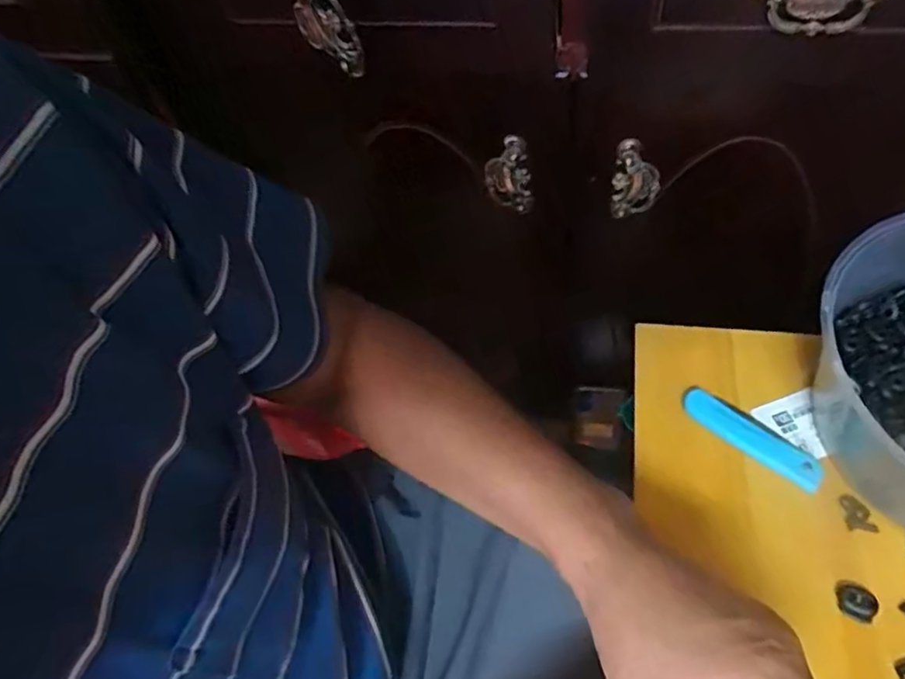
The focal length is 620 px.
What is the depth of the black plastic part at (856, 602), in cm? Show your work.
Opposite edges: (834, 591), (878, 611)
Real span parallel to the image plane ~ 2.9 cm
Apparent span = sqrt((878 - 834)**2 + (611 - 591)**2) = 48 px
Distance from the camera = focal length * real span / apparent span = 620 * 2.9 / 48 = 37.5 cm
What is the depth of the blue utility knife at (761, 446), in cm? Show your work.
Opposite edges: (683, 394), (822, 481)
Real span parallel to the image plane ~ 11.5 cm
Apparent span = sqrt((822 - 683)**2 + (481 - 394)**2) = 164 px
Distance from the camera = focal length * real span / apparent span = 620 * 11.5 / 164 = 43.5 cm
